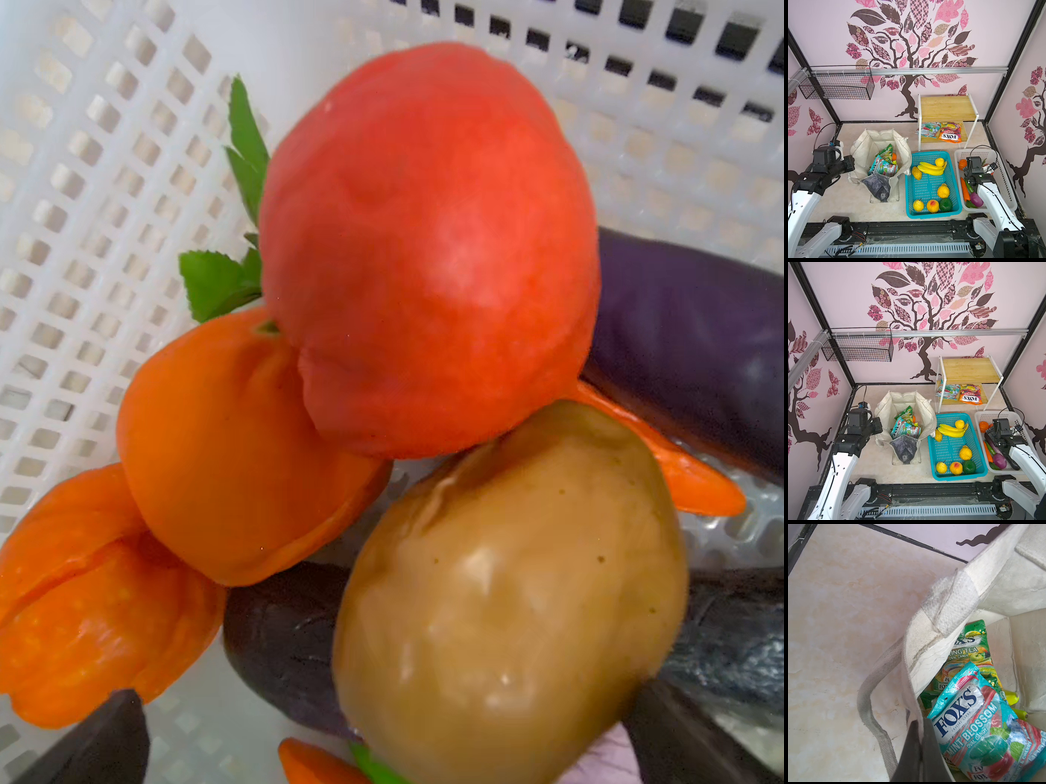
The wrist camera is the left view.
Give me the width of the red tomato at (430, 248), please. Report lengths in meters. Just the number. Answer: 0.060
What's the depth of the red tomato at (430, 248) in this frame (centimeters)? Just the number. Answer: 7.6
